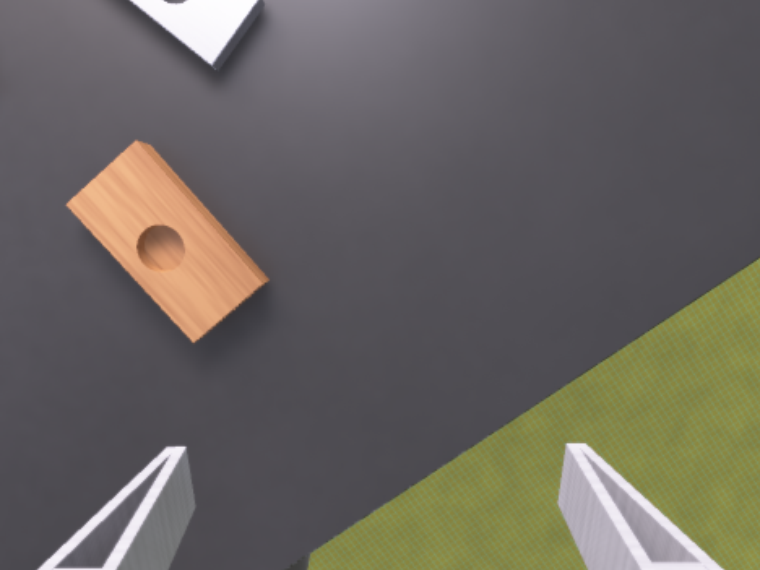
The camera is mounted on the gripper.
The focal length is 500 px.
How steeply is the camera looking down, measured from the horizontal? 82°
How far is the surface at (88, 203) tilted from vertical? 90°
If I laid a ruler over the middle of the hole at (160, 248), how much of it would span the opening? 26 mm
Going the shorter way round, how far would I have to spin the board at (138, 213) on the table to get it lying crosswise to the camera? 50°
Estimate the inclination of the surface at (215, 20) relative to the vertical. 90°
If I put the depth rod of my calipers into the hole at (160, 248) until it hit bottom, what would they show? 9 mm
